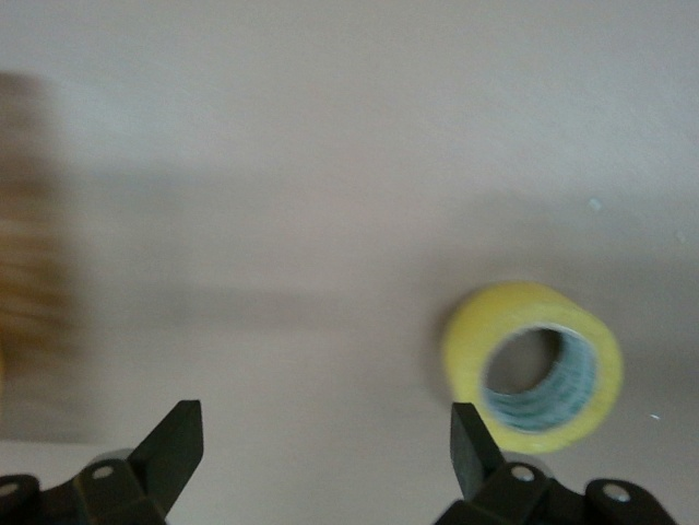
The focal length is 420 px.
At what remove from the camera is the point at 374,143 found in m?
0.288

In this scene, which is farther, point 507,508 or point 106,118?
point 106,118

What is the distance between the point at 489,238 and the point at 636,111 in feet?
0.413

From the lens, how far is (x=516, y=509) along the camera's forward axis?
0.090 metres

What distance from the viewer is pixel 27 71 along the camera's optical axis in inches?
11.12

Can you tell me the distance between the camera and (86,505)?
9.2 centimetres

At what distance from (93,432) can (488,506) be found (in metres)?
0.362

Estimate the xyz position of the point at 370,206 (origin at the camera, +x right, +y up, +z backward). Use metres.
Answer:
(0.012, 0.043, -0.298)

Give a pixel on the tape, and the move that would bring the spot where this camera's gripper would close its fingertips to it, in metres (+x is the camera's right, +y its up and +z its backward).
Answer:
[534,369], offset (0.150, -0.016, -0.159)

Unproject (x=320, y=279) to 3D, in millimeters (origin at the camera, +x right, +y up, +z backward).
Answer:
(-24, -9, -312)

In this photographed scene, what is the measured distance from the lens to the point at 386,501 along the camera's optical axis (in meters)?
0.356

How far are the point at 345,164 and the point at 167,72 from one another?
133 millimetres

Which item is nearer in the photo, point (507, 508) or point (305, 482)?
point (507, 508)

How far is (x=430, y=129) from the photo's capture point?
0.937 feet

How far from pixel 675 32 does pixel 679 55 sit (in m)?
0.014

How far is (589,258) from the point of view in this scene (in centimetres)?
30.4

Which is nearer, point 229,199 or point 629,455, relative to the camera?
point 229,199

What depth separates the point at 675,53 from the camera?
0.891 ft
